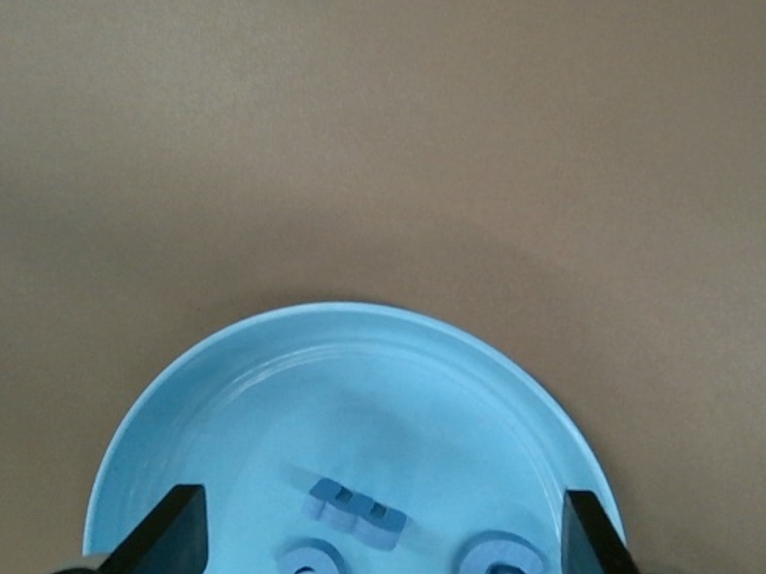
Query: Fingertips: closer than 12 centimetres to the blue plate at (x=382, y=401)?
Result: yes
